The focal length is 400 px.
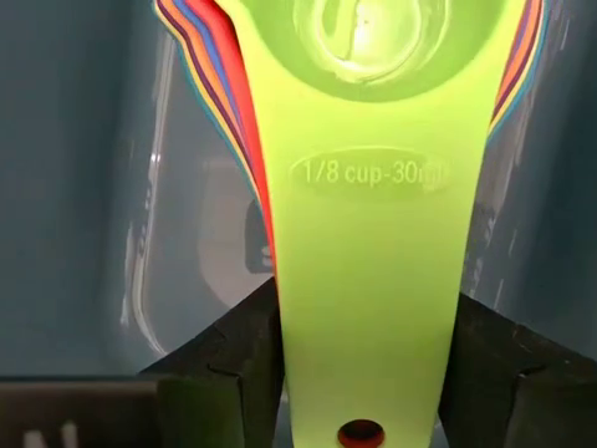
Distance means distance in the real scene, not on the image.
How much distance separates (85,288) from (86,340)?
0.88 inches

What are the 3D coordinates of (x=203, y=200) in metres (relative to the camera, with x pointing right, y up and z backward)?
(-0.037, 0.009, -0.161)

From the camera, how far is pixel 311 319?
0.078 metres

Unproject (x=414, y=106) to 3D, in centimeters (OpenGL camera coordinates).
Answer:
(1.8, 1.8, -6.2)

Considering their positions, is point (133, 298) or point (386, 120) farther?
point (133, 298)

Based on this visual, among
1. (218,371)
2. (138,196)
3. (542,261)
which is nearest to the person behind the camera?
(218,371)

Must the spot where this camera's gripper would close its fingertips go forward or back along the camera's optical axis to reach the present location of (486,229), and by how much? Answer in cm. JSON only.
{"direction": "forward", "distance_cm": 3.9}

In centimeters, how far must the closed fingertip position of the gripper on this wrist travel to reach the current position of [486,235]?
7.0

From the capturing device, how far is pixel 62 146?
133 mm

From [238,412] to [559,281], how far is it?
114mm

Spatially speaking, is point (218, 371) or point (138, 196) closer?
point (218, 371)

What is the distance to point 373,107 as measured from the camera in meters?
0.062

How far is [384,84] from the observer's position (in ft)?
0.210

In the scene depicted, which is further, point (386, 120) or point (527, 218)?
point (527, 218)

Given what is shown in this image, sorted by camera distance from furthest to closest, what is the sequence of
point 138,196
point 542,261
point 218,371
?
point 138,196
point 542,261
point 218,371

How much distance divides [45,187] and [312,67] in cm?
10.7

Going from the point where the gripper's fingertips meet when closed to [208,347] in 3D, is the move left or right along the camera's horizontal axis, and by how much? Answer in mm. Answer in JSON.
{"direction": "left", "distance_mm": 31}

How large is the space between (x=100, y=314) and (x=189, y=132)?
8.1cm

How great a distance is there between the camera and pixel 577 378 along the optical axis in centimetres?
5.4

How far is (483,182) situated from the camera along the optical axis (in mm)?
147

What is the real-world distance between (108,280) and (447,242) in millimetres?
138

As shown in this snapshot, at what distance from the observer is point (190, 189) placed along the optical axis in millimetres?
161

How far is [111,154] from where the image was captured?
151mm

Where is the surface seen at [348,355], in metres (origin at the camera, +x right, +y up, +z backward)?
(0.010, -0.027, -0.081)

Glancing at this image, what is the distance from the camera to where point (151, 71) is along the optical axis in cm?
15.4

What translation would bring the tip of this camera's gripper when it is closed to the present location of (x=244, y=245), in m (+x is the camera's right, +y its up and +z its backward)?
(-0.037, 0.011, -0.053)
